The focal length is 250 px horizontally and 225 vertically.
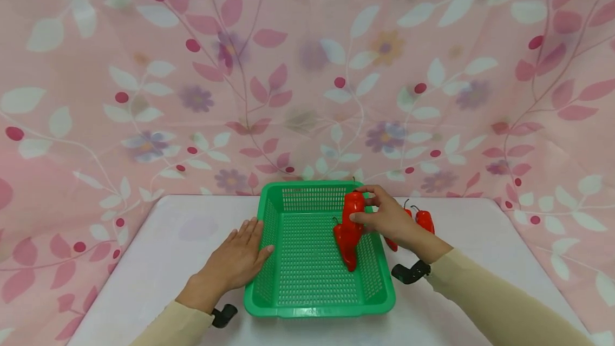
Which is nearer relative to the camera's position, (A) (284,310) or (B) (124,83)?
(A) (284,310)

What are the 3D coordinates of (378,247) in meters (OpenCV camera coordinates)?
(0.145, 0.169, 0.509)

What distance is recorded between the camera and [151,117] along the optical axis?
57.9 cm

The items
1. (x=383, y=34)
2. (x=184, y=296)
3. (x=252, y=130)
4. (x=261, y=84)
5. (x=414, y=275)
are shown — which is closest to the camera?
(x=184, y=296)

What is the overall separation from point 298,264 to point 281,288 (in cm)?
6.8

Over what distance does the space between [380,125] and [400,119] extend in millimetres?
46

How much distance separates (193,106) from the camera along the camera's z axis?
22.50 inches

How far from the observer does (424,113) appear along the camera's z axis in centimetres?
56.6

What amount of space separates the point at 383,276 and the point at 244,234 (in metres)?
0.29

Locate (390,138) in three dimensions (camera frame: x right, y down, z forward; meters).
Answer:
(0.202, -0.092, 0.613)

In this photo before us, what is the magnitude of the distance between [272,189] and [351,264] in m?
0.28

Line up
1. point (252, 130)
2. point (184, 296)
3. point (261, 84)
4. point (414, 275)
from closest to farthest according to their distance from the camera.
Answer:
point (184, 296) < point (414, 275) < point (261, 84) < point (252, 130)

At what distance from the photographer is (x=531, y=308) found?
0.30m

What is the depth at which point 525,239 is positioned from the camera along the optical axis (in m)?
0.62

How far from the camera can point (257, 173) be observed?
27.88 inches

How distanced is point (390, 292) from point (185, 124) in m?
0.59

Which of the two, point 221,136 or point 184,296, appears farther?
point 221,136

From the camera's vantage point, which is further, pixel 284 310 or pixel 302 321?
pixel 302 321

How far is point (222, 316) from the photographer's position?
1.353ft

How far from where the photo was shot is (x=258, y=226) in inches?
21.21

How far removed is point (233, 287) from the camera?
41.2 centimetres

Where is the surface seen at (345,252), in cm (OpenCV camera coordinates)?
(8.7, 20.1, 56.4)

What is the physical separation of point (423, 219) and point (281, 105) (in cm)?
46.7
